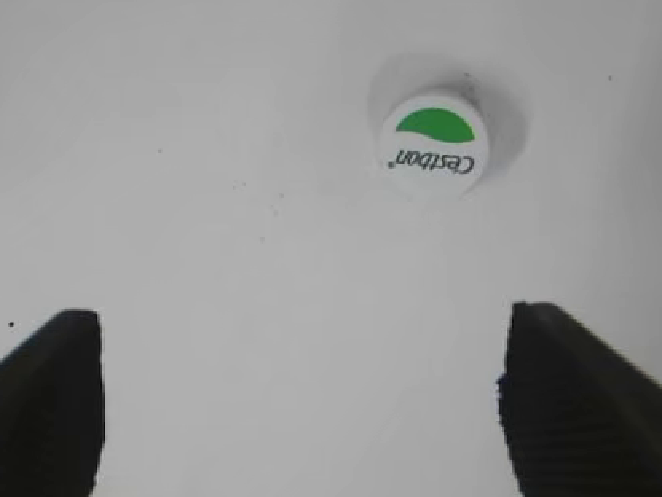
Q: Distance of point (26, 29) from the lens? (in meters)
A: around 0.230 metres
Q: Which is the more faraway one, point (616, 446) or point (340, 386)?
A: point (340, 386)
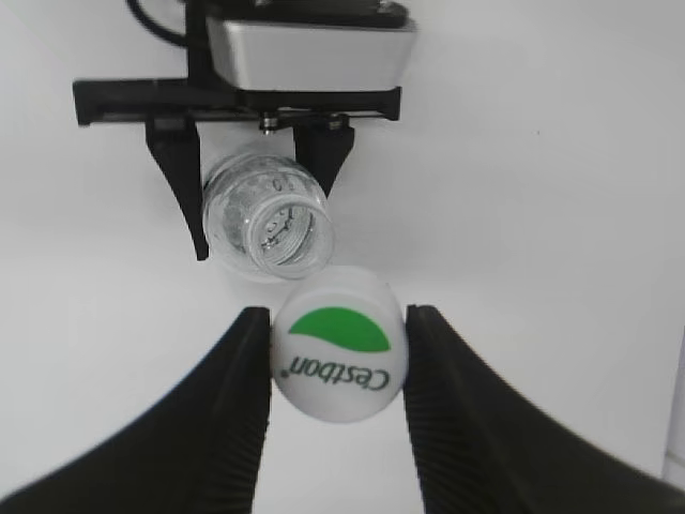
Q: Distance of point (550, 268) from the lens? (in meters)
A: around 0.421 metres
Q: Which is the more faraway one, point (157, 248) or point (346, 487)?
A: point (346, 487)
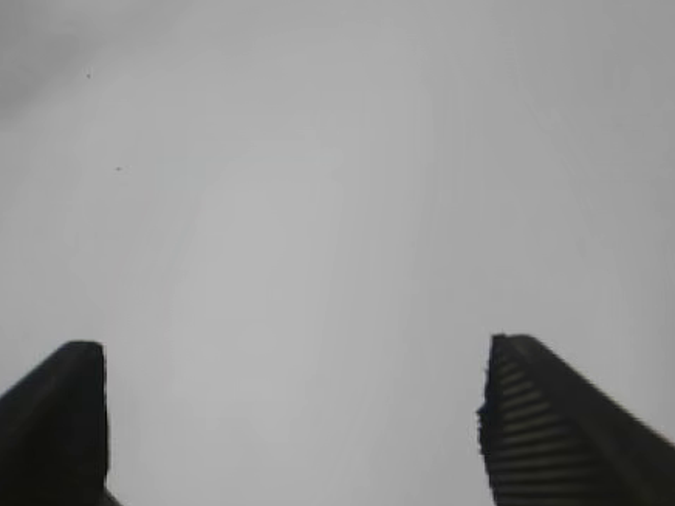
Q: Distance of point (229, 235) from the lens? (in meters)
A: around 0.419 metres
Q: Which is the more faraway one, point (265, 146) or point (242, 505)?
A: point (265, 146)
